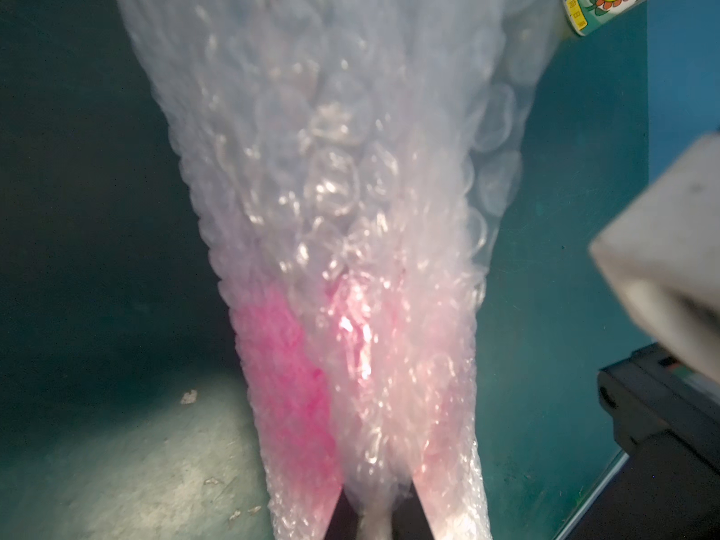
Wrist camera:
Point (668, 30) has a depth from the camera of 38.6 cm.
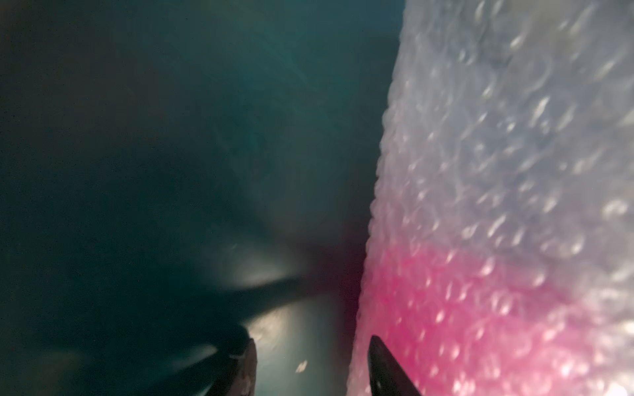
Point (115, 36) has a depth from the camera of 5.7 cm.
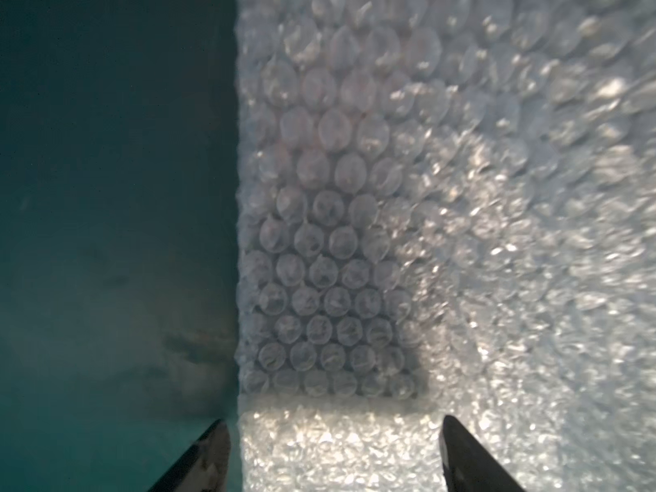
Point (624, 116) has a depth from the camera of 6.9 cm.
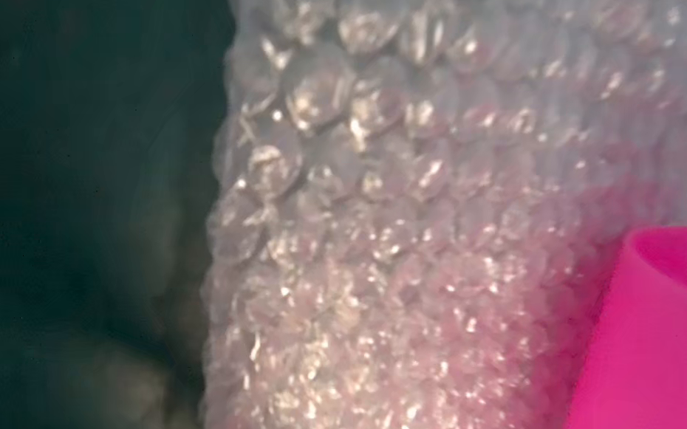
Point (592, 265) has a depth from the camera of 12.0 cm.
